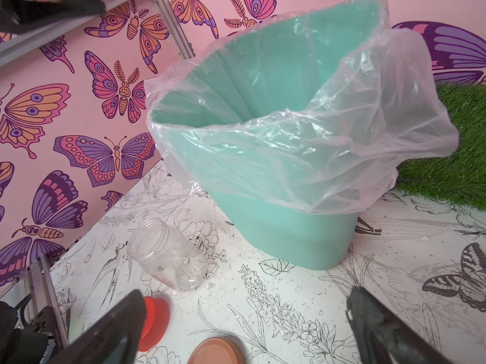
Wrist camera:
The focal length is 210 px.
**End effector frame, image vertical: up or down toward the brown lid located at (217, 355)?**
down

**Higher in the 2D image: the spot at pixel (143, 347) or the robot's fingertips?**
the robot's fingertips

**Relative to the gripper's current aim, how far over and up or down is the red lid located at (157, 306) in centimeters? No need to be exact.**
15 centimeters left / 24 centimeters down

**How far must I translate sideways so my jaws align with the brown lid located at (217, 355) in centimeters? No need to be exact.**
4 centimeters left

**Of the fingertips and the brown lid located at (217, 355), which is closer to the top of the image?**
the fingertips

